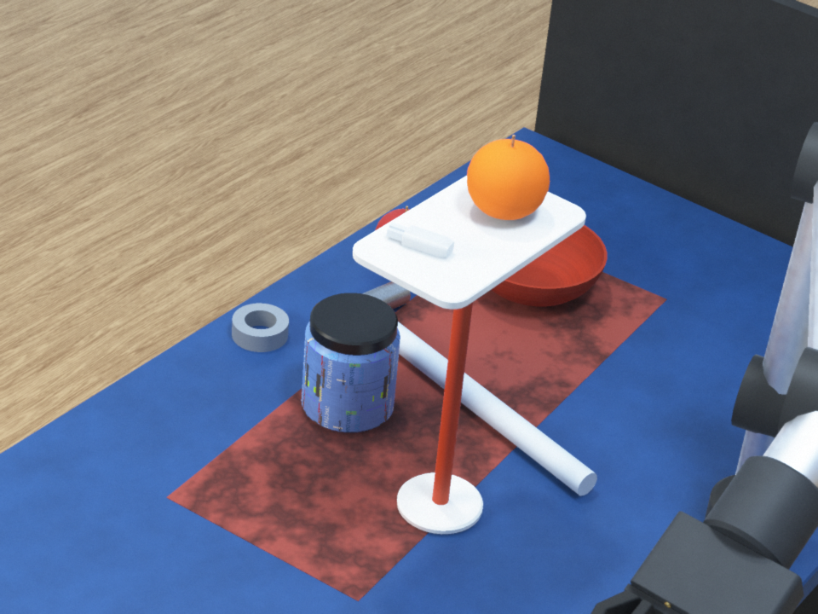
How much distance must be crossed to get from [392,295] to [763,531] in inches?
28.68

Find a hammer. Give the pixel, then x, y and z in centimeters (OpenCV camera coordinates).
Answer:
(488, 403), at (7.5, 9.1, 176.4)

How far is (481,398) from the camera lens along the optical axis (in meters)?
1.769

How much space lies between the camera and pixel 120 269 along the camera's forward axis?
11.248 feet

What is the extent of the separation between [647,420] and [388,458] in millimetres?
263

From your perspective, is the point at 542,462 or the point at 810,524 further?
the point at 542,462

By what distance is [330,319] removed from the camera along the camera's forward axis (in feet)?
5.619

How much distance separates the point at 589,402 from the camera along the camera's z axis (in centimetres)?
181.8

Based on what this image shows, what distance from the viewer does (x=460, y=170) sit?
2.152 m

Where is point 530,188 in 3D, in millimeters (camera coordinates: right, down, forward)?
(97, -94, 1484)

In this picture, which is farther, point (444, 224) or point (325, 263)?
point (325, 263)

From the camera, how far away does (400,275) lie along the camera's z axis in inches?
56.86

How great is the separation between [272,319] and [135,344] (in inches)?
56.06

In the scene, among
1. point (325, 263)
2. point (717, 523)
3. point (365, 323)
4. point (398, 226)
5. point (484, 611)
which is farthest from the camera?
point (325, 263)

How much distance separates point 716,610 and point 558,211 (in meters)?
0.425

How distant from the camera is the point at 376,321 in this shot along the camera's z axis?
5.627ft

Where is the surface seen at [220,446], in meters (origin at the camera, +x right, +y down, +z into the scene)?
(-0.174, 0.129, 1.720)

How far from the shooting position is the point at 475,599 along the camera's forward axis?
1584 mm
